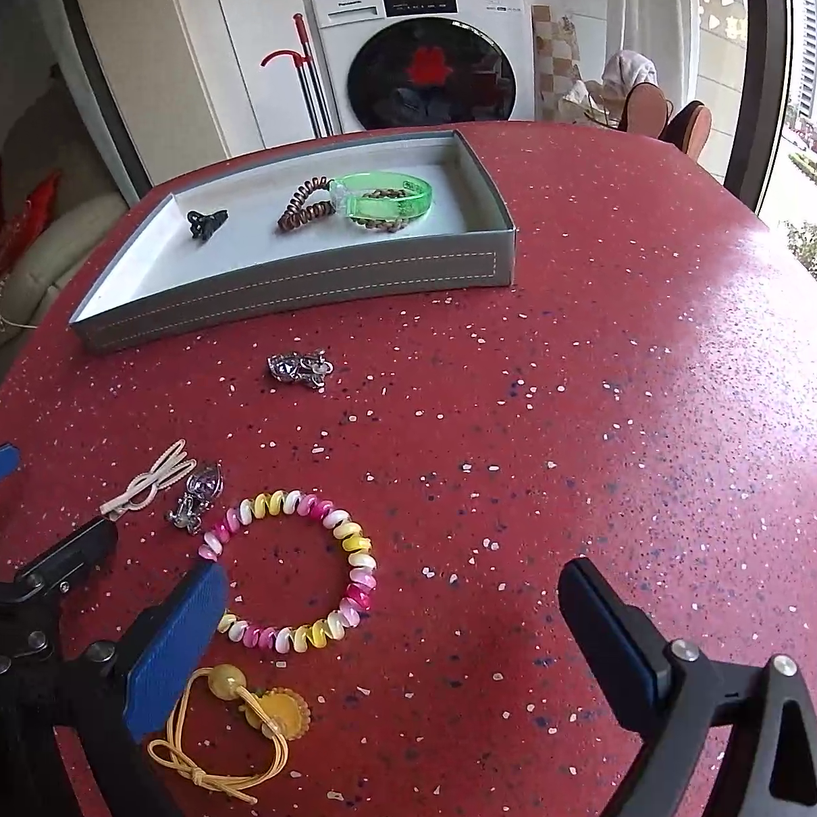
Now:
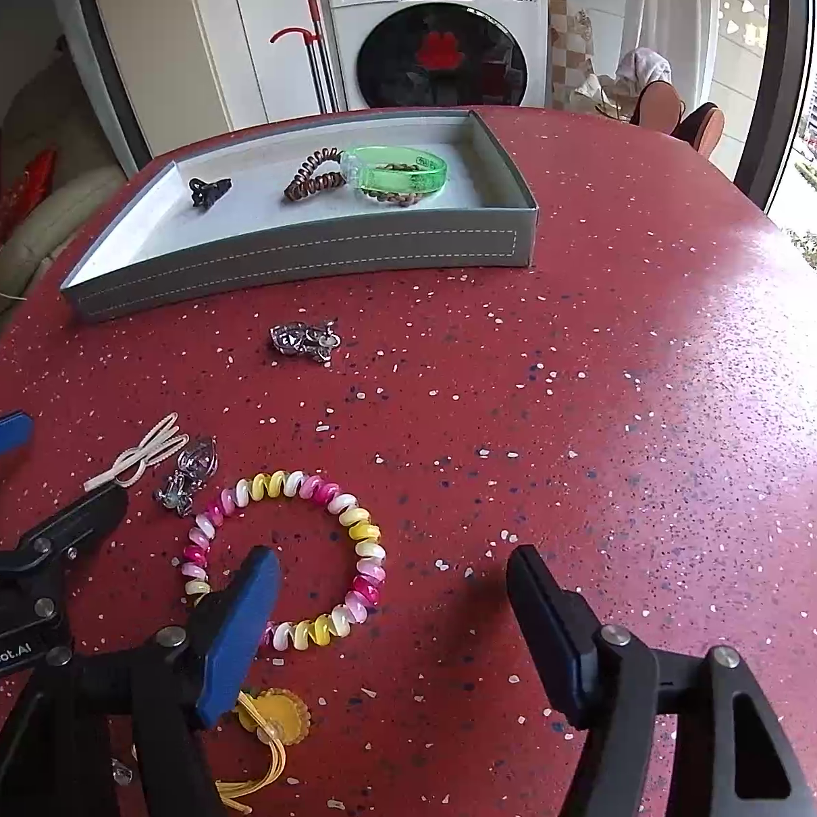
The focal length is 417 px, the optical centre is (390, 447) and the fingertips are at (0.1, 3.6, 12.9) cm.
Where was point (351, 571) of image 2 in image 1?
[345, 580]
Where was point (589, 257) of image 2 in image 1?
[570, 271]
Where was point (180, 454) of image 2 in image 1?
[189, 478]
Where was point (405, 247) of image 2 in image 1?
[392, 274]
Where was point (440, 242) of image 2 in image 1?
[425, 268]
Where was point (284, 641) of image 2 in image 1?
[285, 645]
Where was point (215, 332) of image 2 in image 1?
[217, 362]
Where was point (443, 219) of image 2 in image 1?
[426, 245]
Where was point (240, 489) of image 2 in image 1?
[243, 508]
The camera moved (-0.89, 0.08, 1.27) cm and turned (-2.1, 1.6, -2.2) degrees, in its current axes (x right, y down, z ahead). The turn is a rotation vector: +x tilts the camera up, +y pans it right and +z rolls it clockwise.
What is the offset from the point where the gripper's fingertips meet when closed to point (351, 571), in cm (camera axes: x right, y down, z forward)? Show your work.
In image 1: (345, 580)
Lens distortion: small
Corrected for the turn = (345, 580) rotated by (2.1, -1.6, 2.2) degrees = (329, 562)
Parallax in x = 329 − 351 = -22 px
Pixels from centre = 329 − 390 = -61 px
Depth = (focal length × move right − pixels from centre × move ahead) / parallax = (417 × (-0.89) − (-61) × 1.27) / (-22) = (-371.13 − (-77.47)) / (-22) = -293.66 / (-22) = 13.3 cm
Right of the camera = (x − centre x) × depth / focal length = (351 − 390) × 13.3 / 417 = -1.2 cm
Down from the camera = (y − centre y) × depth / focal length = (571 − 447) × 13.3 / 417 = 4.0 cm
Offset = (right, down, depth) − fingertips = (-1.2, 4.0, 13.3) − (0.1, 3.6, 12.9) = (-1.3, 0.4, 0.4) cm
Would the fingertips close on that exact spot? yes
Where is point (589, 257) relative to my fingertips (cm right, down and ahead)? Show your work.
In image 1: (570, 271)
Lens distortion: too large to triangulate
Depth by eye ≈ 20.4 cm
Right of the camera ≈ 11.5 cm
Down from the camera ≈ -11.1 cm
Offset = (right, down, depth) − fingertips = (11.5, -11.1, 20.4) − (0.1, 3.6, 12.9) = (11.4, -14.7, 7.5) cm
Would the fingertips close on that exact spot? no
